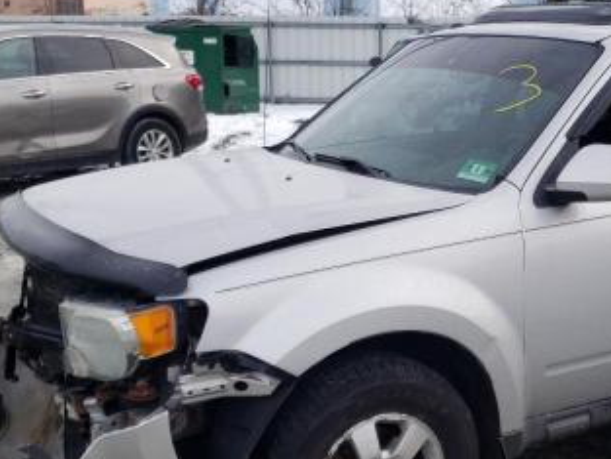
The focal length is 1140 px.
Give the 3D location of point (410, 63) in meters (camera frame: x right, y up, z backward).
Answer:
(0.45, 0.70, -4.84)

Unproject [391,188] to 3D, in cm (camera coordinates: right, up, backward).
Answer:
(29, 14, -388)

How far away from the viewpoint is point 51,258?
136 inches

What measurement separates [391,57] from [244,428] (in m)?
2.34

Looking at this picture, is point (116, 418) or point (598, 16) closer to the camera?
point (116, 418)

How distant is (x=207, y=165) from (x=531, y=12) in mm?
1462

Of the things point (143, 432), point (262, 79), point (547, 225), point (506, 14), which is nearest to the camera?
point (143, 432)

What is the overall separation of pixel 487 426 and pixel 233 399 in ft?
3.20

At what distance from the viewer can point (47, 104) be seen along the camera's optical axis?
11350mm

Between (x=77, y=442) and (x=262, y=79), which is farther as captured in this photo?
(x=262, y=79)

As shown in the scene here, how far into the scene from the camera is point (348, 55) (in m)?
21.7

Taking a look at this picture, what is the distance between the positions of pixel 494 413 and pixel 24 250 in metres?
1.59

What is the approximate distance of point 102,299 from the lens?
11.1 feet

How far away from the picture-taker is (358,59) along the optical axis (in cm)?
2168

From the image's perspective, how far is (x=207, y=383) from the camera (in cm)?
317

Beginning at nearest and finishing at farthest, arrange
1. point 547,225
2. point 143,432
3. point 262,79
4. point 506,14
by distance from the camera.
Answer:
point 143,432 → point 547,225 → point 506,14 → point 262,79

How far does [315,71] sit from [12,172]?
36.8ft

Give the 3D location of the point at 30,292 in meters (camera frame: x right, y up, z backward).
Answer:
(-0.93, -0.22, -3.97)

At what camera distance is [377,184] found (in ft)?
13.0

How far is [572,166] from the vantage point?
12.1 feet

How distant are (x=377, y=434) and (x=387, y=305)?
1.36ft

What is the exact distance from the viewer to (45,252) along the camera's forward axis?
350 cm

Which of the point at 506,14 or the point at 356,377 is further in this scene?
the point at 506,14
